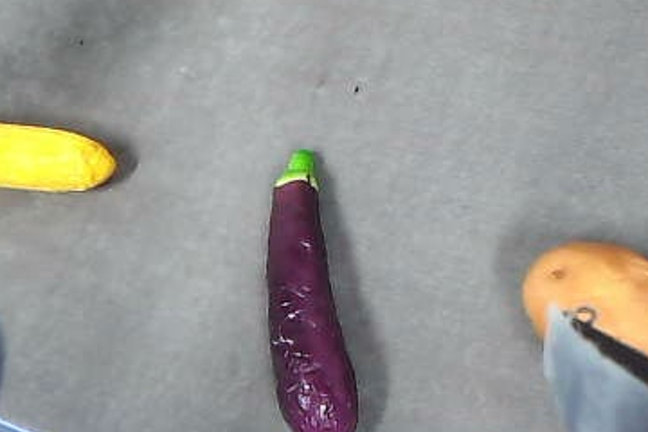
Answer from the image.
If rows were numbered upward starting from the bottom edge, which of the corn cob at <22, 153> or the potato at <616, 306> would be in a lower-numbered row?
the potato
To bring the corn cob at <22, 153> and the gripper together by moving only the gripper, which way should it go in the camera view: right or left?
left
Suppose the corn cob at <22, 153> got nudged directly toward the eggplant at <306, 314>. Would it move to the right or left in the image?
right
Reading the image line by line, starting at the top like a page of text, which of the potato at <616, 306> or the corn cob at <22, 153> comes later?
the potato
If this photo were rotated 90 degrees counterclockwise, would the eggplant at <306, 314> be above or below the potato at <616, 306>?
below
